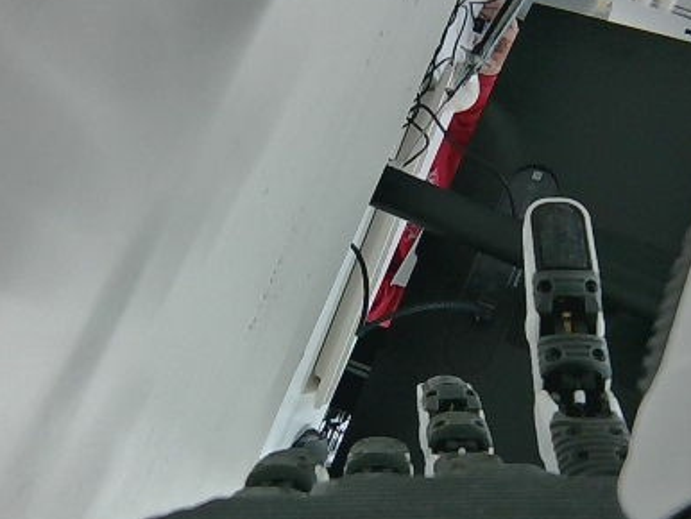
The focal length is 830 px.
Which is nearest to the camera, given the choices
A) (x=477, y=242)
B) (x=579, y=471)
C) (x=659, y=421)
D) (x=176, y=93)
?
(x=659, y=421)

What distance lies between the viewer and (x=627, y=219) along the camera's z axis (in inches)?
27.48

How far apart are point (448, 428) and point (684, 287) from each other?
13.5cm

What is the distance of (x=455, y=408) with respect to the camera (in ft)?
0.750

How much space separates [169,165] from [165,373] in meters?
0.096

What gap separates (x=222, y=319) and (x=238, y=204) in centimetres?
6.0

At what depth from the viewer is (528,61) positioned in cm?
77.2

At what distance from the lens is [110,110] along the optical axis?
219 mm

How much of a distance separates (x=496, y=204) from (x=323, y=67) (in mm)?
392

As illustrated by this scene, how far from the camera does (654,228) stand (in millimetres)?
690

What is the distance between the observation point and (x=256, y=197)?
344mm

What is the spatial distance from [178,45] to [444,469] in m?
0.138

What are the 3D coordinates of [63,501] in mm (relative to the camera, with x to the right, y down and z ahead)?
(-93, 80, 280)

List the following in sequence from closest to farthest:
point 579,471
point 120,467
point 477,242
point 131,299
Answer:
point 579,471, point 131,299, point 120,467, point 477,242

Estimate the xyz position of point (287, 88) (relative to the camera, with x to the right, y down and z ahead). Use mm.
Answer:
(-23, -68, 332)

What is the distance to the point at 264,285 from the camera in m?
0.400

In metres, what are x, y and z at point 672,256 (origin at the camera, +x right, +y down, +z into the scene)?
(0.273, -0.002, 0.679)

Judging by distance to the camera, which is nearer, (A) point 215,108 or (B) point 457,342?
(A) point 215,108

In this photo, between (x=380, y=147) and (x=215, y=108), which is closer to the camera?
(x=215, y=108)

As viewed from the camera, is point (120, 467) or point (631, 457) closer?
point (631, 457)

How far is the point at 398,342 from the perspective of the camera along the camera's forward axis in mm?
722

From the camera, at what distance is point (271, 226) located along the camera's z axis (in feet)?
1.233

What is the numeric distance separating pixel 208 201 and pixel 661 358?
227 mm
